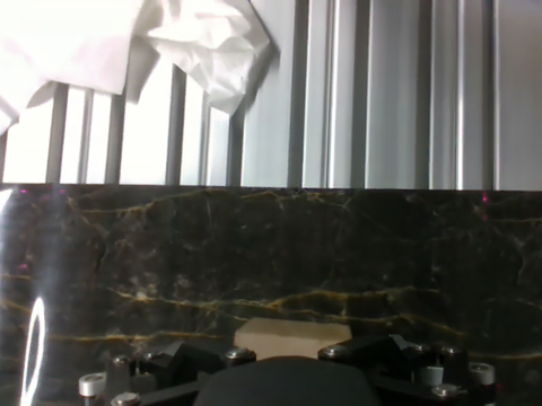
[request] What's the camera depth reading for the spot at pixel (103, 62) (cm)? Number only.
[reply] 33.8
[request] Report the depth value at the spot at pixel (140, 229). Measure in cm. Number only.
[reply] 33.3
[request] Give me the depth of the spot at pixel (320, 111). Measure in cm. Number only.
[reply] 32.8
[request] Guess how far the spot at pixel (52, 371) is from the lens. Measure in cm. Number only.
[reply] 32.9
